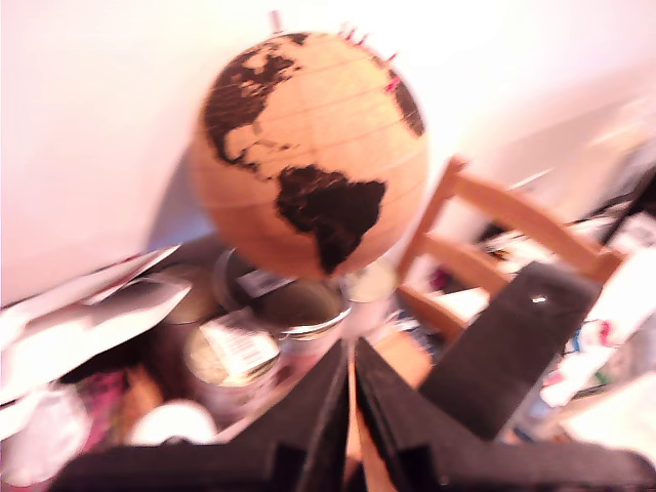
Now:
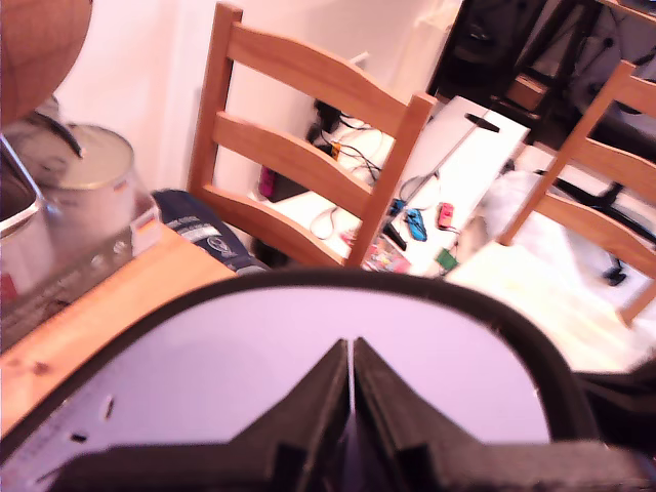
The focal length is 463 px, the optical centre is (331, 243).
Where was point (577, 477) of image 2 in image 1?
on the gripper
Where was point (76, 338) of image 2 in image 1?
hidden
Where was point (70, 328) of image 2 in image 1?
hidden
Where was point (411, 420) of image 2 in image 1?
on the gripper
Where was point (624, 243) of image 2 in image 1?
out of view
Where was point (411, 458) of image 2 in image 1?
on the gripper
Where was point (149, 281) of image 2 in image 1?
hidden
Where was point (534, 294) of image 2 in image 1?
out of view
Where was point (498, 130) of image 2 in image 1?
out of view
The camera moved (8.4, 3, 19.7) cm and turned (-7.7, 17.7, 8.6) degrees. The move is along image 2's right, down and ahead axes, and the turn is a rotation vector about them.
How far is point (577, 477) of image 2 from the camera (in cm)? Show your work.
Same point in image 1: it moves with the camera, so can't triangulate
Depth ≈ 5.1 cm
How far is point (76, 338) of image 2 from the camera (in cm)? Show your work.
Same point in image 1: hidden, so can't triangulate
Depth ≈ 48.5 cm
